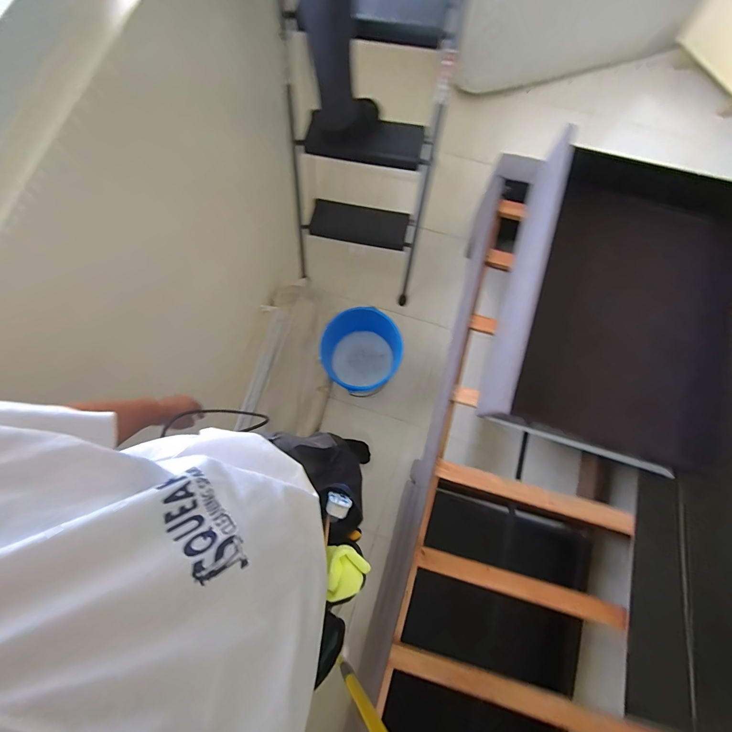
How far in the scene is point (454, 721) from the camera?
2.611ft

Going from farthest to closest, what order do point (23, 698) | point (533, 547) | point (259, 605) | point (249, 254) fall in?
point (249, 254) > point (533, 547) > point (259, 605) > point (23, 698)

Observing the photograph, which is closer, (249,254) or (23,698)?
(23,698)

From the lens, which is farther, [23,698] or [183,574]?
[183,574]

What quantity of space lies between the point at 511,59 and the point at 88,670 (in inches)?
83.67

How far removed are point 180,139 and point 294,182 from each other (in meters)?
0.378

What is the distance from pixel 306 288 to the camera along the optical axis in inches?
52.69

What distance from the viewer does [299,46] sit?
0.849 metres

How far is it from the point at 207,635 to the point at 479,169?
164.8 centimetres

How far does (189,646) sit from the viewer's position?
7.16 inches

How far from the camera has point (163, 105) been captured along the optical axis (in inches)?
26.78

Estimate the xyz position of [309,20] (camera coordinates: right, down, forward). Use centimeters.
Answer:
(-13.0, -79.7, 80.3)

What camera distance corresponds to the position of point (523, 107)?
5.419 ft

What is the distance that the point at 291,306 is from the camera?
1248mm

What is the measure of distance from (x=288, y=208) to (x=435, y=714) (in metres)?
1.439

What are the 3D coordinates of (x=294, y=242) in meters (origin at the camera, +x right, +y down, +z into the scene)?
(-0.255, -0.443, 1.241)

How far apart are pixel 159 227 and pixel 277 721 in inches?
41.73

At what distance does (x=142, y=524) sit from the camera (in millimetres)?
190

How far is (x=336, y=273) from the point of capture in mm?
1487

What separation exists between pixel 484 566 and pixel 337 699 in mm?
693

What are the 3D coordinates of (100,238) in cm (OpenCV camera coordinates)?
(-66.1, -31.8, 86.4)

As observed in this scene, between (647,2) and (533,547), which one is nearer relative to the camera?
(533,547)

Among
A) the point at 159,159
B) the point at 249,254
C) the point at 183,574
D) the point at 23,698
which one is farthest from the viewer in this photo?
the point at 249,254
